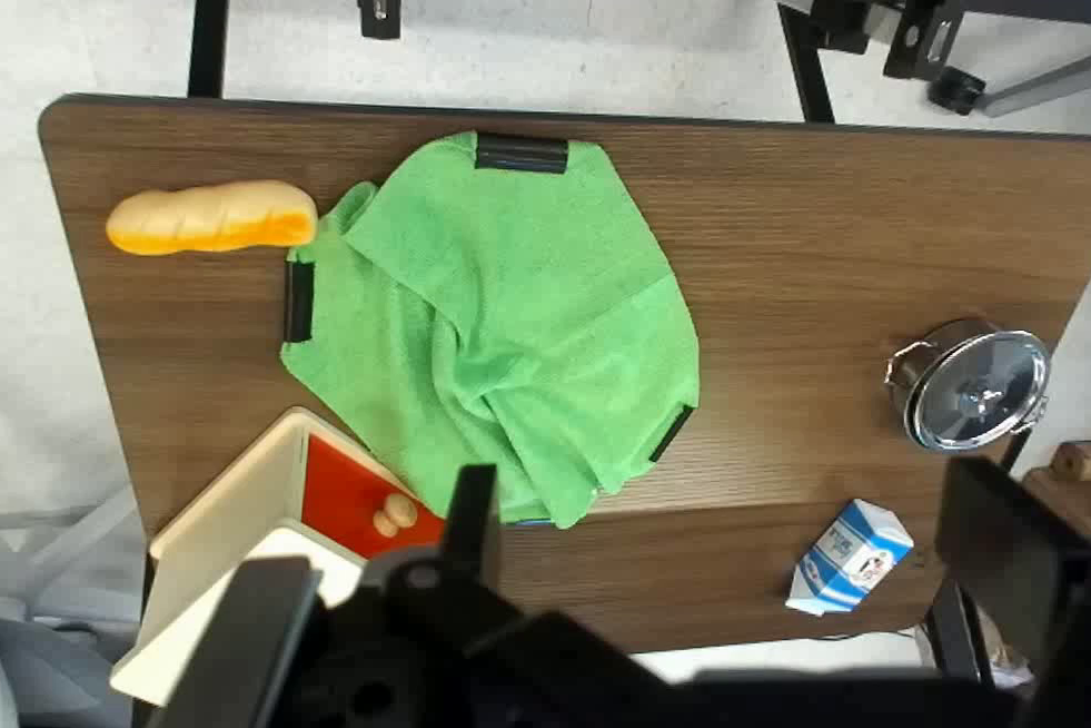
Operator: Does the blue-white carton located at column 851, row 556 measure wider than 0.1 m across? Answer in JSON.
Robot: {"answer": false}
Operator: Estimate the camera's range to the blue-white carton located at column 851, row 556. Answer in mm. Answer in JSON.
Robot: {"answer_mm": 648}
